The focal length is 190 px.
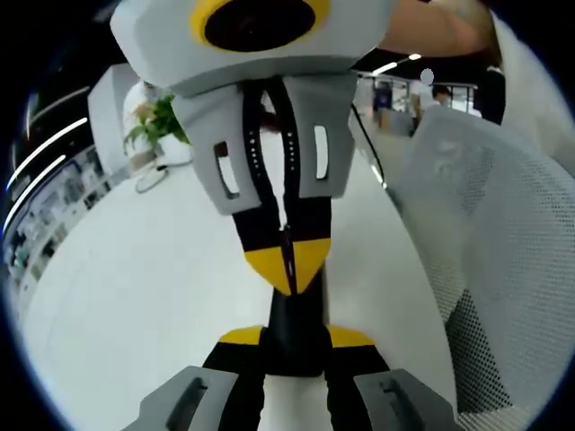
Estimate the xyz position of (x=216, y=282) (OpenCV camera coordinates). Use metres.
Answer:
(-0.077, 0.047, 0.166)

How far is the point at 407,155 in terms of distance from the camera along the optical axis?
9.42 inches

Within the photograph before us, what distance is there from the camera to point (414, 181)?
242 mm

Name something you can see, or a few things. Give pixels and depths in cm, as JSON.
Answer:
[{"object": "remote", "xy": [295, 328], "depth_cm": 11.4}, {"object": "plant", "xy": [157, 121], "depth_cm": 39.8}]

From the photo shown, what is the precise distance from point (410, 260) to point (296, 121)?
0.530ft

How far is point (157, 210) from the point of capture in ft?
1.008

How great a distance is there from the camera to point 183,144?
0.506 metres

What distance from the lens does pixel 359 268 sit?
0.538 ft

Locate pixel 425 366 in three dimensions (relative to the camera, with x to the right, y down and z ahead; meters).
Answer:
(0.089, 0.094, 0.086)

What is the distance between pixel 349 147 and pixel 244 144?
4.7 centimetres

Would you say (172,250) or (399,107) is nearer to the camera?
(172,250)

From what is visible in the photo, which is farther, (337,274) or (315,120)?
(337,274)

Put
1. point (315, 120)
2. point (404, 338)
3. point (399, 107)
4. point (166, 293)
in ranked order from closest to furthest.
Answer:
1. point (315, 120)
2. point (404, 338)
3. point (166, 293)
4. point (399, 107)

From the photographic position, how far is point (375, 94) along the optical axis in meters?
3.119

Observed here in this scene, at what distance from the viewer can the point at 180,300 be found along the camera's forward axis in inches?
5.90

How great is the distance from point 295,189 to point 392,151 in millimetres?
3005

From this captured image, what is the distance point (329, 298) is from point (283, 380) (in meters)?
0.073

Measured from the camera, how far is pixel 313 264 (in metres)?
0.106
